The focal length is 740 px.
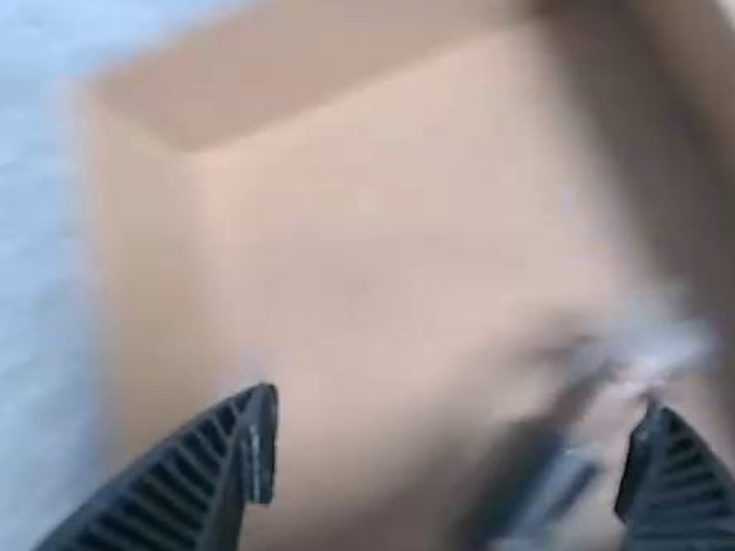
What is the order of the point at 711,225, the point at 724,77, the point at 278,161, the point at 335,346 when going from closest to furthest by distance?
the point at 724,77 → the point at 711,225 → the point at 335,346 → the point at 278,161

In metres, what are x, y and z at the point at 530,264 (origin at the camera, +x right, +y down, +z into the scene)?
(0.042, -0.003, 0.192)

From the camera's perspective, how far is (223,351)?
0.685 feet

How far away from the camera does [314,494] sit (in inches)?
7.57

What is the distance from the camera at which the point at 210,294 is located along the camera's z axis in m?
0.21

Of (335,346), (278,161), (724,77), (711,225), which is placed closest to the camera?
(724,77)

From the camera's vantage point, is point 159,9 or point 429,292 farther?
point 159,9

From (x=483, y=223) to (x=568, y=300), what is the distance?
0.03 m

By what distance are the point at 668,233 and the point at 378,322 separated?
0.249ft

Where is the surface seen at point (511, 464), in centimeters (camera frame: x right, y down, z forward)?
(3.4, 4.5, 17.7)

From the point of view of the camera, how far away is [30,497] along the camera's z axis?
8.66 inches

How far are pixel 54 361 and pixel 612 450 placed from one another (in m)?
0.17

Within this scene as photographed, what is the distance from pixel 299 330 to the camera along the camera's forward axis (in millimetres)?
208

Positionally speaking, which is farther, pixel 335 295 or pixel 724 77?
pixel 335 295

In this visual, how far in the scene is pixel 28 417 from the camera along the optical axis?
229 millimetres

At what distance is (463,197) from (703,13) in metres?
0.07

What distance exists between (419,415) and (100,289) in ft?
0.28

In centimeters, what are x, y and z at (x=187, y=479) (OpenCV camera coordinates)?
(-2.5, 2.9, 10.3)

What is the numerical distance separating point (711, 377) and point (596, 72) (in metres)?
0.09

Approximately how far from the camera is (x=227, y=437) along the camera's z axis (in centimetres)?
11.2

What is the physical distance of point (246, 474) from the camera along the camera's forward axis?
11.4 cm

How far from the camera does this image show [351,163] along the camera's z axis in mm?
218

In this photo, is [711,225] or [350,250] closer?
[711,225]
